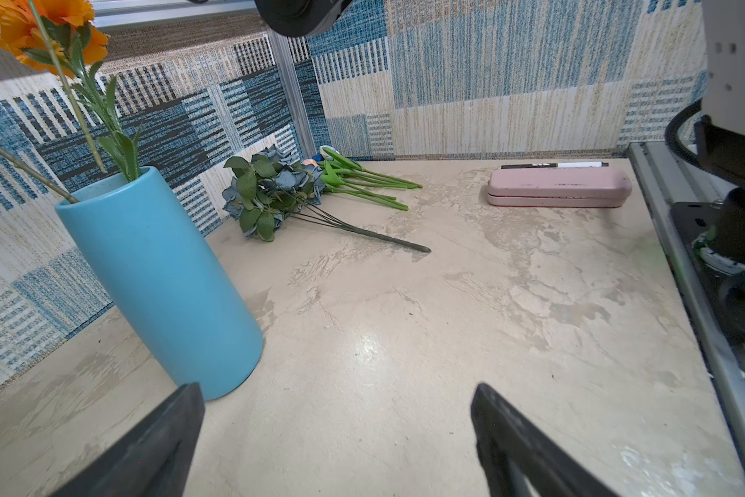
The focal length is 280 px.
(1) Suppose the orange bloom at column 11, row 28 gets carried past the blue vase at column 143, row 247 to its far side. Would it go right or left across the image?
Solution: right
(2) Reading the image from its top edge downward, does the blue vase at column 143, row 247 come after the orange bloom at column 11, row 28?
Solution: yes
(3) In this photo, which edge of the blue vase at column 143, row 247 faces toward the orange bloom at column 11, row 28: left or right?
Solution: left
